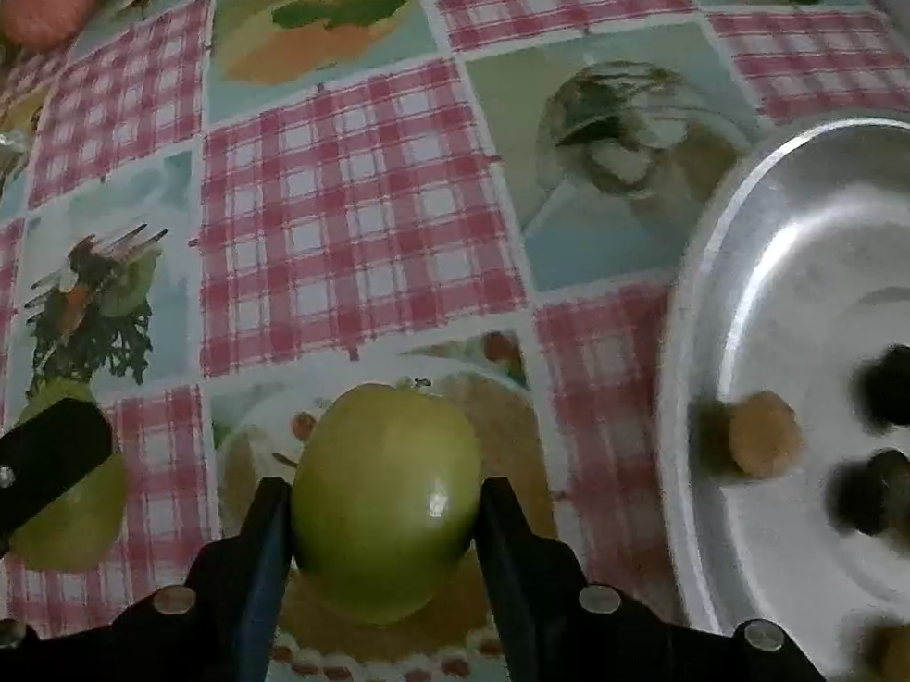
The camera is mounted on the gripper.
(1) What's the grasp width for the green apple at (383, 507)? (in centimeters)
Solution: 3.5cm
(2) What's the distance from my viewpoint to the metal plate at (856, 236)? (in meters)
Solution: 0.156m
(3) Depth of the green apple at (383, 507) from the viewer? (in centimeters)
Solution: 9.9cm
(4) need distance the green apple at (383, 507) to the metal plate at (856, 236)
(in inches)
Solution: 7.9in
